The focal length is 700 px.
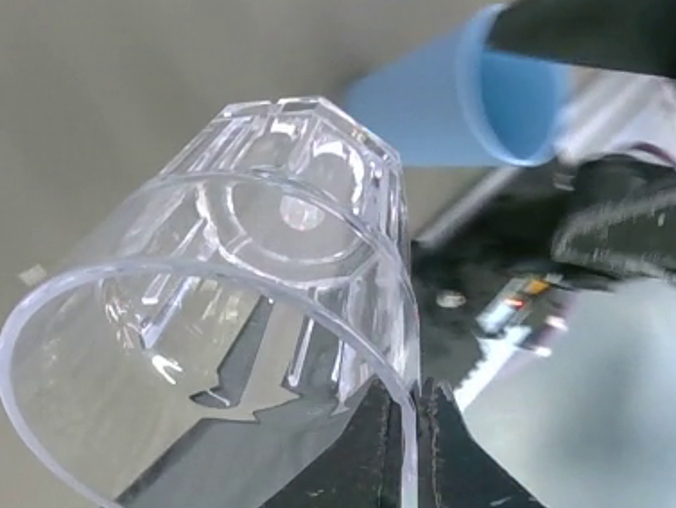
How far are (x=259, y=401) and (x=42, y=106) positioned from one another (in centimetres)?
25.6

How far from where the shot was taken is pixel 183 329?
0.171m

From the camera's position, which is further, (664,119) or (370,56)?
(664,119)

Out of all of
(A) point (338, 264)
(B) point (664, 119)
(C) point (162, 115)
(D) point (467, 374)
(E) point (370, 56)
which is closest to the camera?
(A) point (338, 264)

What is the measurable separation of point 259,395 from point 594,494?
0.570m

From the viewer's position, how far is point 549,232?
0.496 m

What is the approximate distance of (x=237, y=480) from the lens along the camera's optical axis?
0.162m

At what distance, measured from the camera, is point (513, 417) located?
0.572m

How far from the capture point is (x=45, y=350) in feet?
0.466

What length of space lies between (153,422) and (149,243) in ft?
0.188

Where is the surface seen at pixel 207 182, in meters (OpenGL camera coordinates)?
(-0.026, 0.014, -0.144)

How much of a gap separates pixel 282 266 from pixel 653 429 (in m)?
0.702

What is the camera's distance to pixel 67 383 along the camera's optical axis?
148 millimetres

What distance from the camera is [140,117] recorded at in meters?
0.397

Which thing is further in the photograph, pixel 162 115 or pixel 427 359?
pixel 427 359

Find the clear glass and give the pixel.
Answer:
(235, 252)

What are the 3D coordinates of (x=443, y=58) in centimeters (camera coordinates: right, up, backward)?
(5.8, 10.5, -38.4)

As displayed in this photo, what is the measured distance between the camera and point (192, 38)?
41.6 cm
